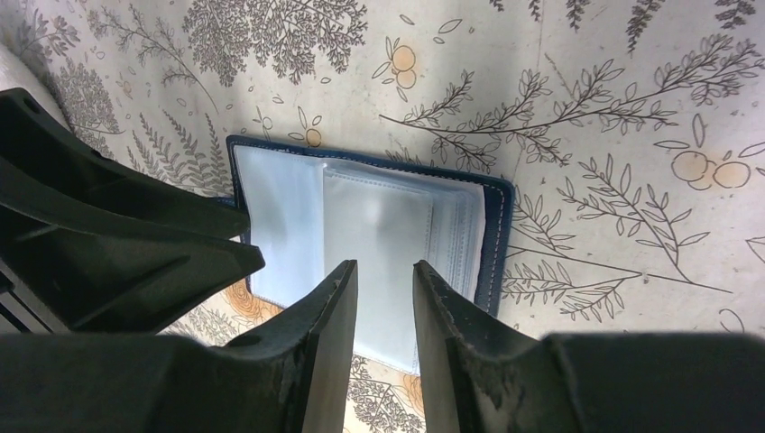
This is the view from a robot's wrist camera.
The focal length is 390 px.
<question>Suppose a toy car drives from the floral cloth at <585, 98> straight to the photo's left side. Does it have to cross the middle of the photo?
[A] yes [B] no</question>
<answer>[A] yes</answer>
<question>Suppose a toy car drives from the floral cloth at <585, 98> straight to the photo's left side. Does it have to cross the middle of the photo?
[A] yes [B] no</question>
<answer>[A] yes</answer>
